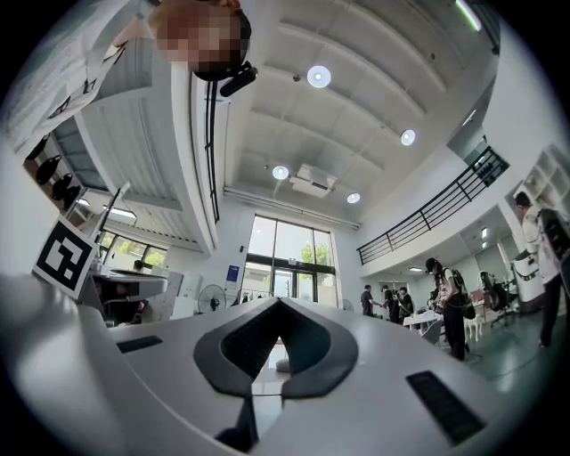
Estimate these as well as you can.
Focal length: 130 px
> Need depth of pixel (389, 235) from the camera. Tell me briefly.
Seen from the camera, pixel (389, 235) lies at a depth of 4.16 m.
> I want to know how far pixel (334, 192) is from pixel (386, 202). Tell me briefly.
Pixel (334, 192) and pixel (386, 202) sit about 2.23 m from each other.
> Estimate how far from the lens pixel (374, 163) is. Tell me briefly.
Pixel (374, 163) has a depth from the camera of 4.39 m.
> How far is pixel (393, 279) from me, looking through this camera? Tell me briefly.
Measured from the camera, pixel (393, 279) is 5.18 m away.
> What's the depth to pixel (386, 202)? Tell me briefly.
In camera coordinates, pixel (386, 202) has a depth of 4.49 m.
